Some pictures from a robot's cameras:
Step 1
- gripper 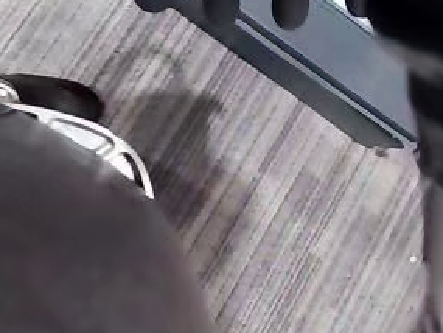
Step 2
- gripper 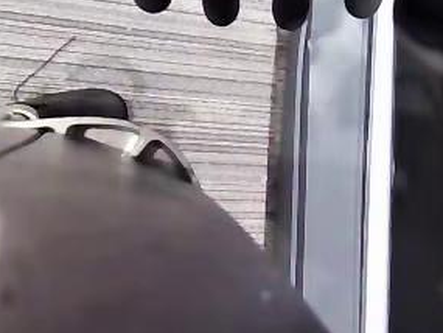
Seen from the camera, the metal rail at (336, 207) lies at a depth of 48.1 cm.
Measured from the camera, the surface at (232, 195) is 59.0 cm away.
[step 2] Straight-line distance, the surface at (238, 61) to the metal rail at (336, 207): 22.7 cm.
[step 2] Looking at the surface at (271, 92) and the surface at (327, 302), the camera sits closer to the surface at (327, 302).
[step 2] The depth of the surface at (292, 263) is 47.2 cm.
